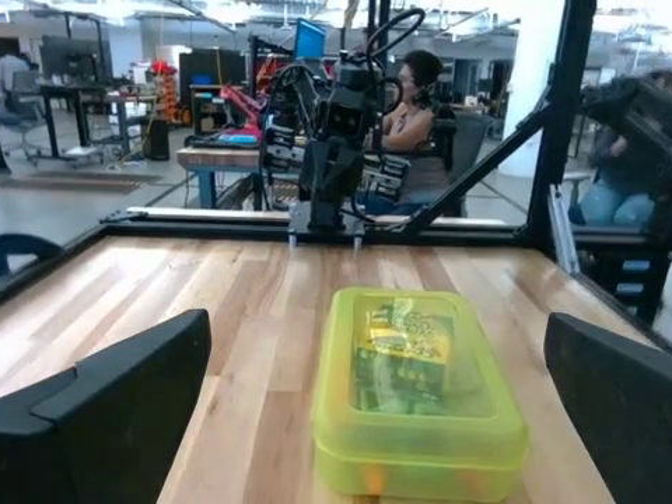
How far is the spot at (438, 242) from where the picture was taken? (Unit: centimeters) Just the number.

76.7

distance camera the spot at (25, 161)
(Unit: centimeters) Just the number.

519.1

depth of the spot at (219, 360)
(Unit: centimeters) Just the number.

43.1

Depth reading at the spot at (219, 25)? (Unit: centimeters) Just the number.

415.2

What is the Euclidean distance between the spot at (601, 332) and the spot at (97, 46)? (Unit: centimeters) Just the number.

533.9

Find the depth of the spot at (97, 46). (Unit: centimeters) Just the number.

443.3

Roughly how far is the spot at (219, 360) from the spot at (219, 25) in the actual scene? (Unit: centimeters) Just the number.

440.9

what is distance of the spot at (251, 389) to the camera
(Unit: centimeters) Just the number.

39.1

